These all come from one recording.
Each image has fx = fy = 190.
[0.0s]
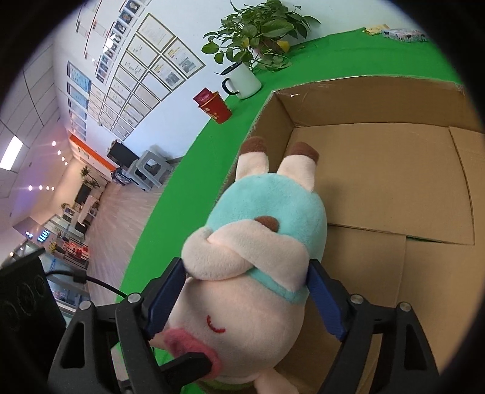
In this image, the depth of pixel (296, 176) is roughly 14 cm.
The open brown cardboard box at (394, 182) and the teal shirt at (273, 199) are 15 cm apart.
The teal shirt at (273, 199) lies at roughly 13 cm from the camera.
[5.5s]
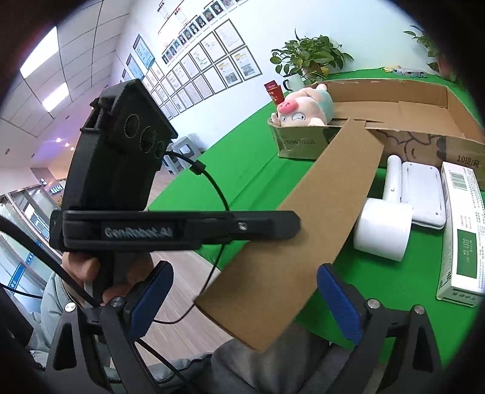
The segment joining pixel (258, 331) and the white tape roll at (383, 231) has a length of 14 cm.
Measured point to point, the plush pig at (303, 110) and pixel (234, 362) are 46 cm apart.
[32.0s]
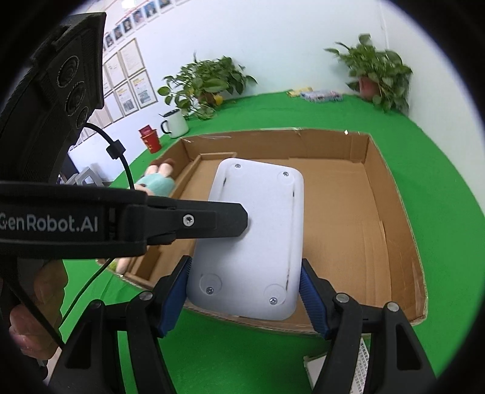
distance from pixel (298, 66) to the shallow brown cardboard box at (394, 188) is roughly 104 cm
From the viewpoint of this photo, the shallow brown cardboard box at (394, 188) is 19 cm away.
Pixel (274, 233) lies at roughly 11 cm from the camera.
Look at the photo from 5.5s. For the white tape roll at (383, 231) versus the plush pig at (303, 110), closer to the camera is the white tape roll.
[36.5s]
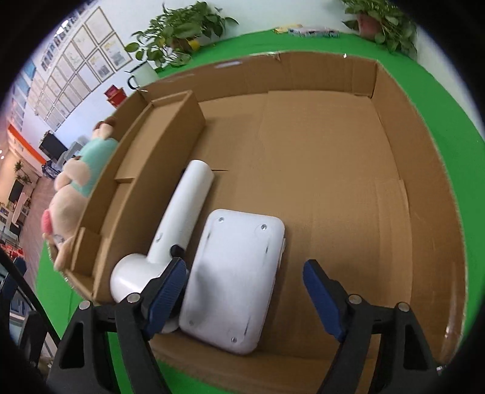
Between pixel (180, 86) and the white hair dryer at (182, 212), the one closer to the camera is the white hair dryer at (182, 212).
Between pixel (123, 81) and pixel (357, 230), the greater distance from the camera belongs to pixel (123, 81).
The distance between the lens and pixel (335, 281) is 8 cm.
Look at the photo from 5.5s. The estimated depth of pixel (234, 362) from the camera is 24 cm.
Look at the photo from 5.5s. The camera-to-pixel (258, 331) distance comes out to 11 cm.
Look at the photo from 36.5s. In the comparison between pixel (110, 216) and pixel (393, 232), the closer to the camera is pixel (393, 232).
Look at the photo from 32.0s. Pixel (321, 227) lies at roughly 26 cm from the camera.
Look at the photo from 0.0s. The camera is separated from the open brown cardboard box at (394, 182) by 16 cm.
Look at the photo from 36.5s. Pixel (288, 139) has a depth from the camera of 21 cm.
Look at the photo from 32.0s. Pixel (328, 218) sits 27 cm from the camera.
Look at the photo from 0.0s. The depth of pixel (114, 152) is 274 cm.
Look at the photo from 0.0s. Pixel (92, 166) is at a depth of 482 cm.
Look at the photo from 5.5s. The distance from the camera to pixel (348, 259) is 18 cm.
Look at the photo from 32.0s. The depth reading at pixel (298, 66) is 82 cm.
